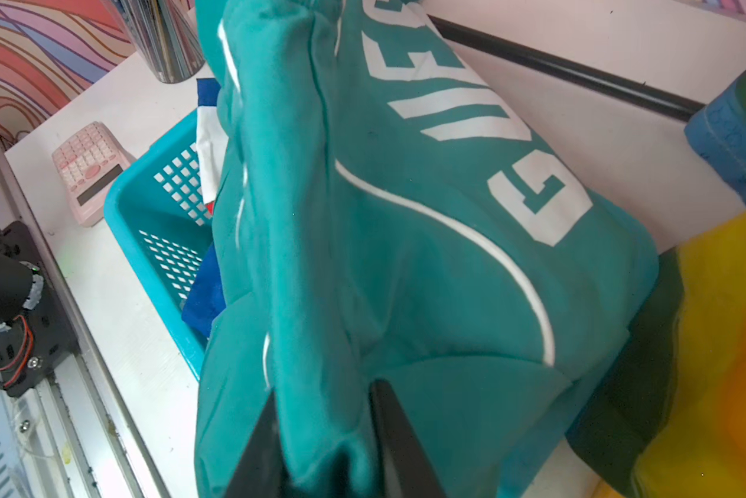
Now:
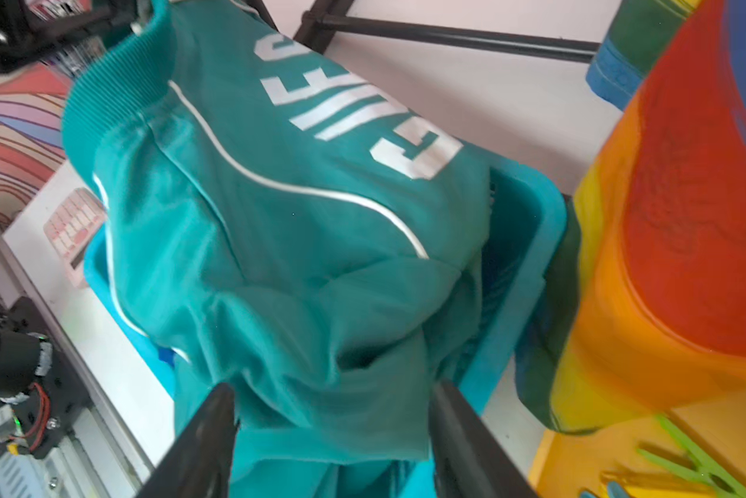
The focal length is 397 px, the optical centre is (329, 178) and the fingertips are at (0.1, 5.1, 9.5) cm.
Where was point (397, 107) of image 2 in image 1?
[521, 130]
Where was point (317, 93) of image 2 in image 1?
[424, 79]
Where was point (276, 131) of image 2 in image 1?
[372, 110]
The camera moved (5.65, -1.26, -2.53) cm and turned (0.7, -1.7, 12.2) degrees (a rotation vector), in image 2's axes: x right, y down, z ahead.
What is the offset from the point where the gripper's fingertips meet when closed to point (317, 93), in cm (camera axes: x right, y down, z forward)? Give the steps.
Match in image 1: (424, 79)
Lens distortion: small
Without the rotation = (424, 79) rotated by (-0.7, 1.7, -12.2) degrees = (413, 64)
Parallax in x = 413 - 317 = 96 px
Pixels from centre = 413 - 329 = 84 px
Depth = (focal length × move right - pixels from centre × move ahead) / parallax = (397 × 5.65 - 84 × (-2.53)) / 96 = (2243.05 - (-212.52)) / 96 = 2455.57 / 96 = 25.6 cm
Right of the camera ≈ -0.8 cm
Down from the camera ≈ -5.1 cm
From the fingertips = (right, down, depth) - fingertips = (-0.8, -5.1, 25.6) - (0.1, 5.1, 9.5) = (-0.9, -10.2, 16.1) cm
Would closing now pinch that exact spot? no
